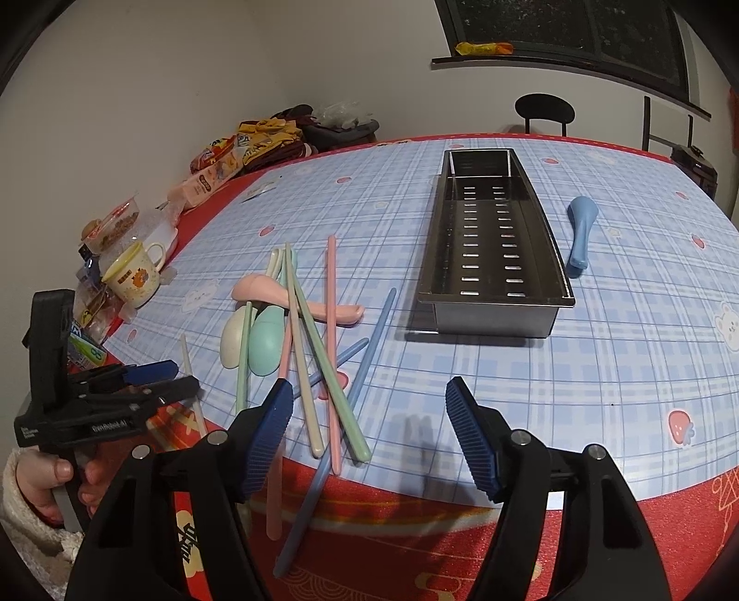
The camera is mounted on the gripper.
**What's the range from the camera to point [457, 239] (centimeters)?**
About 26.1 centimeters.

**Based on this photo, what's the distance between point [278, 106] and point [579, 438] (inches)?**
About 61.2 inches.

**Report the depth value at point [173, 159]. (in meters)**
About 0.693 meters.

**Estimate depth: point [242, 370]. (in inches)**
About 7.8 inches.

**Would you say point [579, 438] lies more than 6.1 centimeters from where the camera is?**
Yes.

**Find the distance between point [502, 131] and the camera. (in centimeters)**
About 100.5 centimeters.

